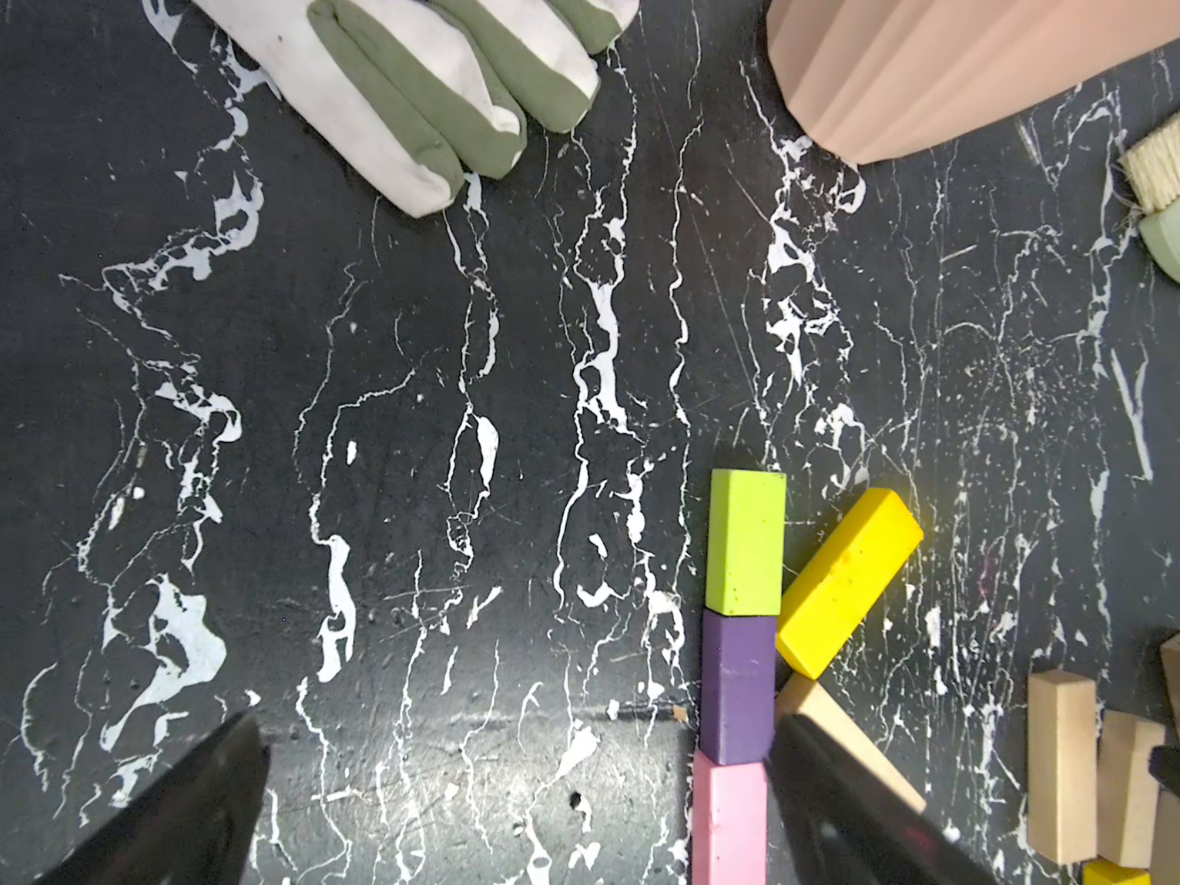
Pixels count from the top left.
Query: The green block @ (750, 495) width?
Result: 3.4 cm
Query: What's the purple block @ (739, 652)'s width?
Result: 3.2 cm
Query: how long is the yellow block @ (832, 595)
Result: 9.3 cm
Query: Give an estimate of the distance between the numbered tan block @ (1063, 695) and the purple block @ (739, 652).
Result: 20.3 cm
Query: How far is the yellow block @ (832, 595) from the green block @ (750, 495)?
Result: 6.2 cm
